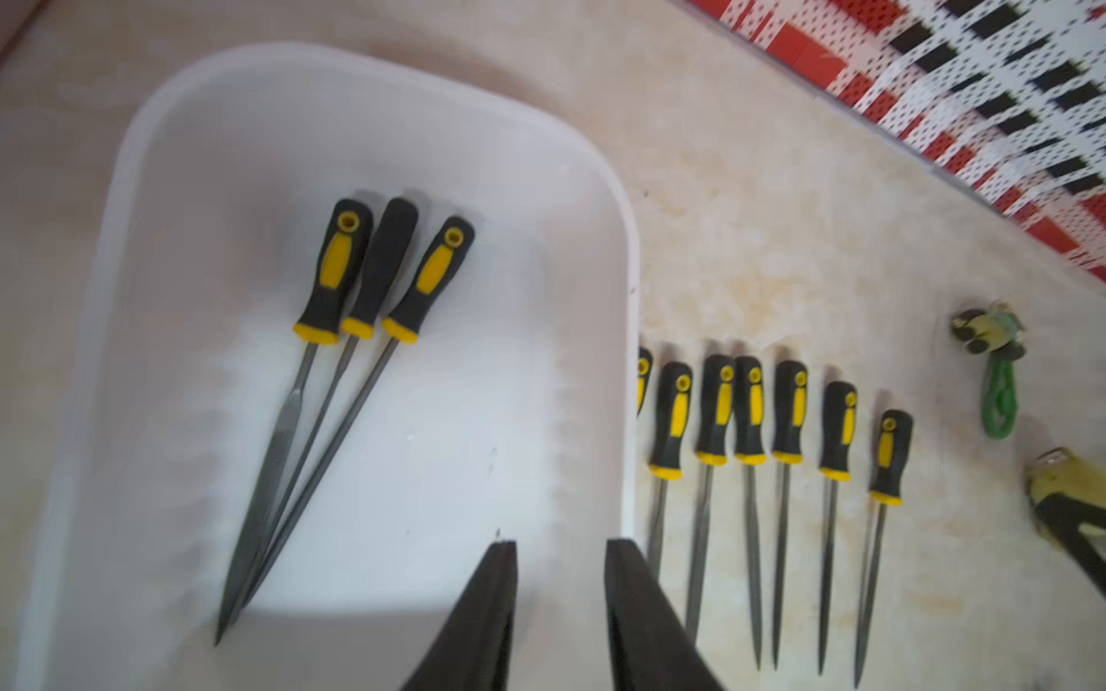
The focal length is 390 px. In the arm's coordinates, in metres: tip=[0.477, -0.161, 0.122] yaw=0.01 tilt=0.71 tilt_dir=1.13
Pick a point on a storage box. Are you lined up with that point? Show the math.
Storage box: at (626, 312)
Going straight down, the gripper lands at: (486, 483)
Error right in the image ≈ 0.043 m
Error up in the image ≈ 0.070 m
Image right, in the arm's axes = (cos(yaw), sin(yaw)) = (cos(0.01), sin(0.01)) = (1.000, 0.010)
Image up, in the arm's axes = (-sin(yaw), cos(yaw)) = (-0.010, 1.000)
Move = error right × image right + error up × image up = 0.043 × (1.000, 0.010) + 0.070 × (-0.010, 1.000) = (0.042, 0.070) m
New position = tip + move = (0.477, -0.161) + (0.042, 0.070) = (0.519, -0.091) m
Distance to move = √(0.042² + 0.070²) = 0.082 m
Lined up (within 0.02 m)? 0.082 ≥ 0.02, so no
